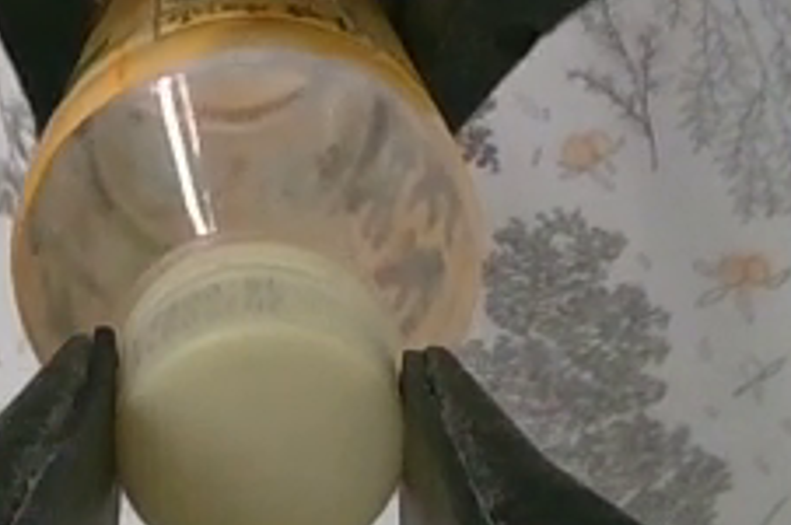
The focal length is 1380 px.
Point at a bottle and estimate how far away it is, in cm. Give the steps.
Position in the image: (250, 201)
Edges: (32, 160), (457, 342)
Span in pixels = √((457 - 32)² + (342 - 160)²) = 462 px
Real span ≈ 6.0 cm
Distance from the camera = focal length × real span / span in pixels = 1380 × 6.0 / 462 = 17.9 cm
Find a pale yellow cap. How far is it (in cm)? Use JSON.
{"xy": [257, 435], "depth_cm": 13.7}
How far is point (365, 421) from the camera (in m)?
0.137
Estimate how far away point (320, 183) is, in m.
0.170
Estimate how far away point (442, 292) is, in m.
0.180
